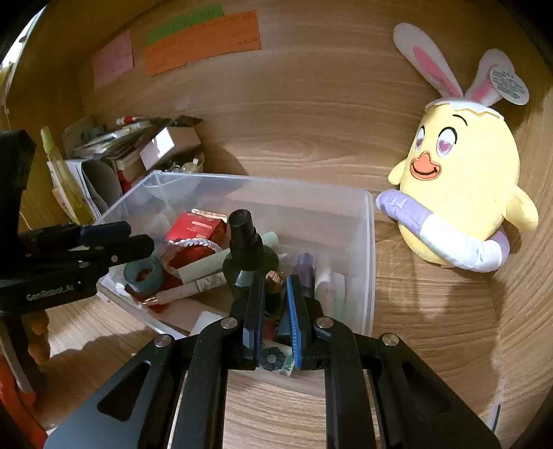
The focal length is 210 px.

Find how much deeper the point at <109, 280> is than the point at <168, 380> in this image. About 135 millimetres
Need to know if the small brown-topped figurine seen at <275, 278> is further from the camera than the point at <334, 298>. Nope
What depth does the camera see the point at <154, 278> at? About 169 millimetres
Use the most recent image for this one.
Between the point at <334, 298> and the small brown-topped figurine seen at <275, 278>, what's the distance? About 56 millimetres
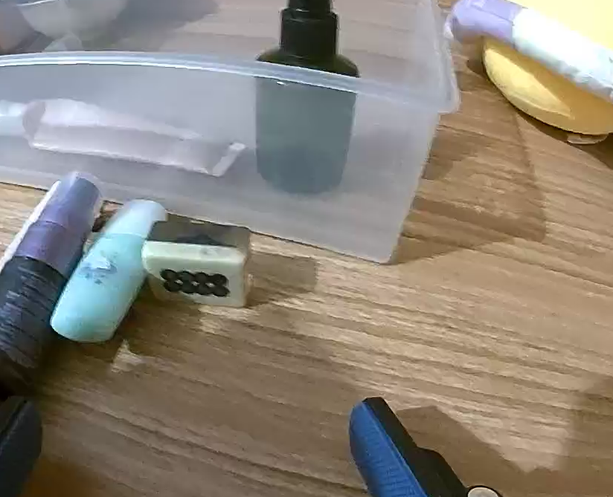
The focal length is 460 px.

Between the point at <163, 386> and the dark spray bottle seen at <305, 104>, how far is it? About 97 millimetres
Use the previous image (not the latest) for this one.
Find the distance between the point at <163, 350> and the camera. About 60 millimetres
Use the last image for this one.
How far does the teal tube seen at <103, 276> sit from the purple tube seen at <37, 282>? About 22 millimetres
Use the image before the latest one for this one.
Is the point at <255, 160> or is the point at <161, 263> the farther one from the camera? The point at <255, 160>
